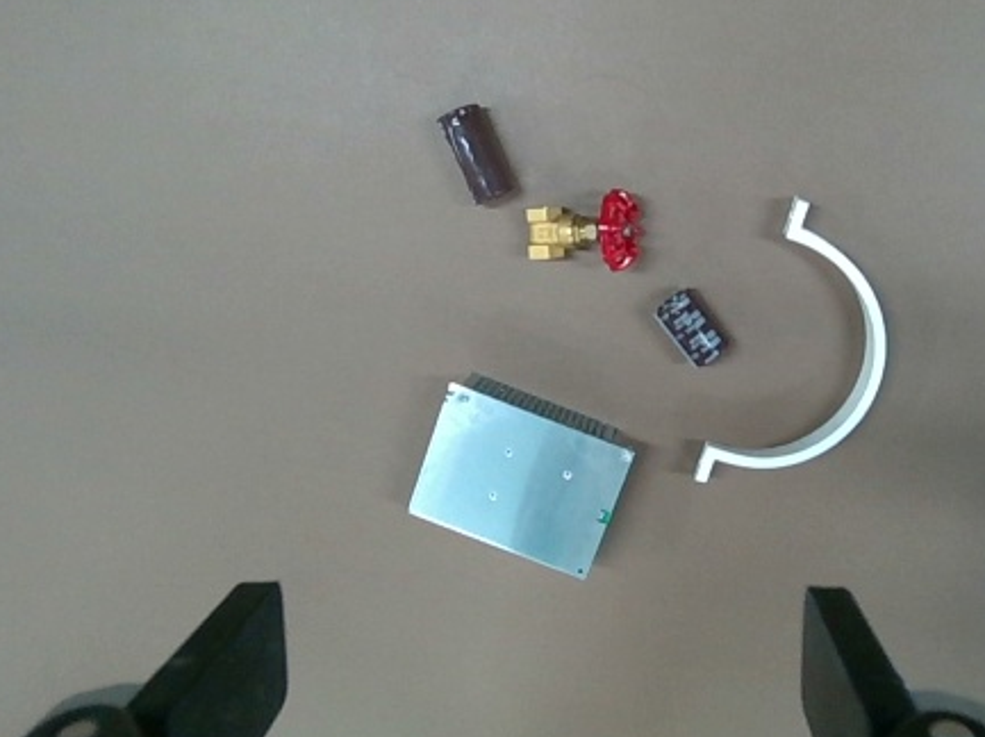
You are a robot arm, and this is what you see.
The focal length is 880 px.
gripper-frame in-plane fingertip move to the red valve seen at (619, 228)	0.02 m right, then 0.07 m up
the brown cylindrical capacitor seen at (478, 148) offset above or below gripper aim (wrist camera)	0.12 m up
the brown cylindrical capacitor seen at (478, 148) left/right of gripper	left
